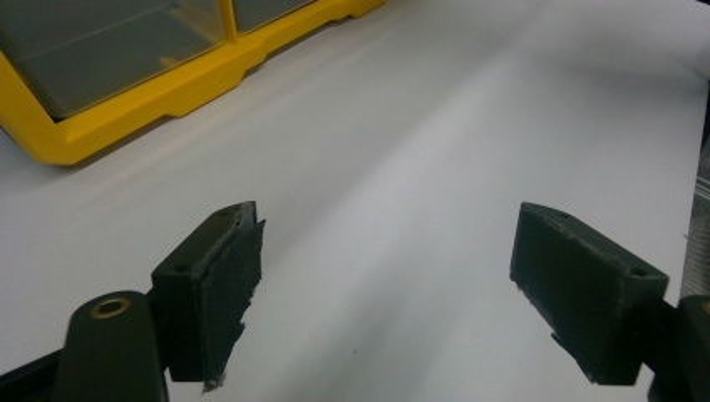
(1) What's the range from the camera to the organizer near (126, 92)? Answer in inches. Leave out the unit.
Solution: 8.6
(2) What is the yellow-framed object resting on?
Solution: The yellow-framed object is resting on a white surface.
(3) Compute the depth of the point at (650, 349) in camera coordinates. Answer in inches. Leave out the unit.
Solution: 2.7
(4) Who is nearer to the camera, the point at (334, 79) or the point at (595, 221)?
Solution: point at (595, 221)
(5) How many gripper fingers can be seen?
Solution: Two fingers
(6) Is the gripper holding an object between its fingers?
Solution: No, there is nothing between the gripper's fingers.
